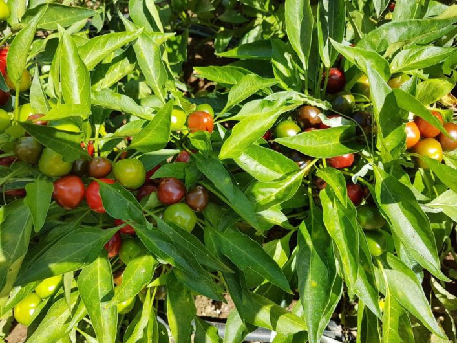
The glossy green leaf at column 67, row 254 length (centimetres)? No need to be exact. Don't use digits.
nine centimetres
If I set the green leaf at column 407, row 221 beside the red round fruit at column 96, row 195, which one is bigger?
the green leaf
